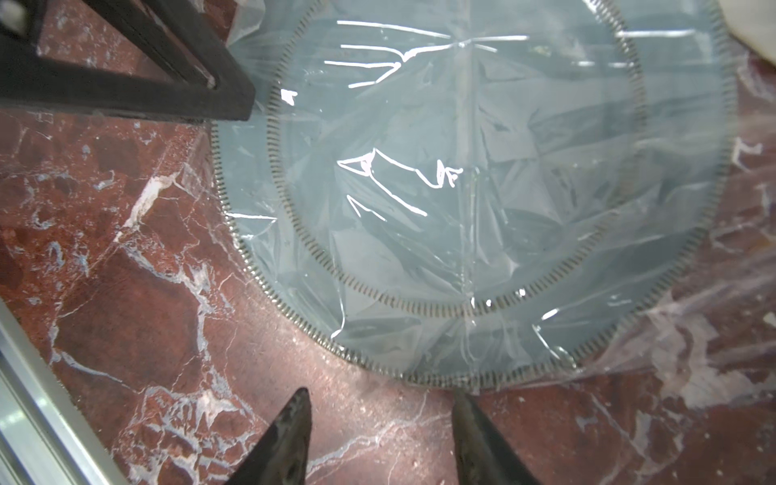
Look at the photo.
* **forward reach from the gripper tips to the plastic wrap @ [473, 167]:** 6.0 cm
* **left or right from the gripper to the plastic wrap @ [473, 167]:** Right
